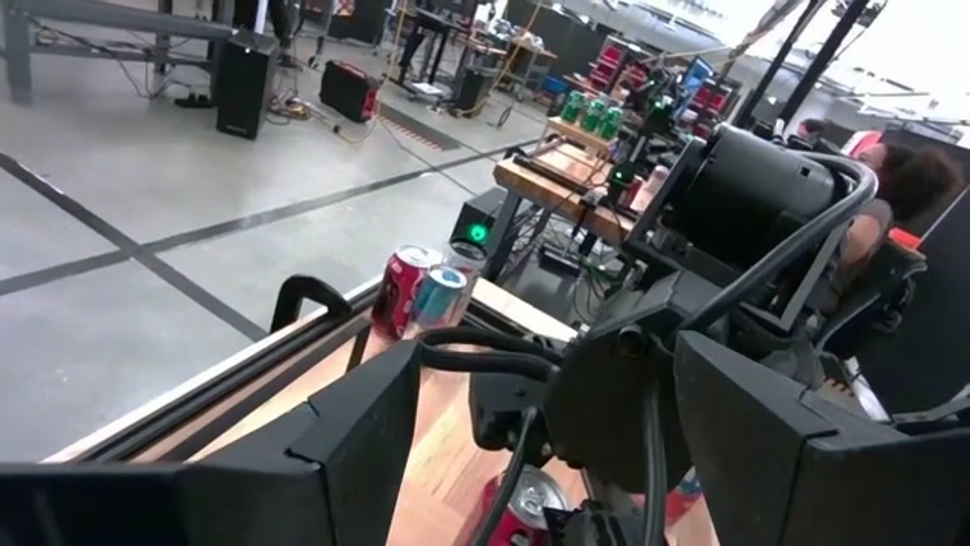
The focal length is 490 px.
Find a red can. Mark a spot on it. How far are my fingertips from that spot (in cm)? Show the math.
Where the fingertips would meet: at (533, 363), depth ~ 11.0 cm
Red can: at (413, 260), depth ~ 64.8 cm
Ahead = object depth - fingertip depth = 64.8 - 11.0 = 53.8 cm
Right of the fingertips ~ -10.9 cm
Down from the fingertips ~ -4.1 cm
Total distance = sqrt(ahead**2 + right**2 + down**2) = sqrt(53.8**2 + (-10.9)**2 + (-4.1)**2) = 55.0 cm
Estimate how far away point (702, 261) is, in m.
0.22
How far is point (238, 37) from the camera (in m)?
3.31
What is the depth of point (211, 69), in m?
3.70
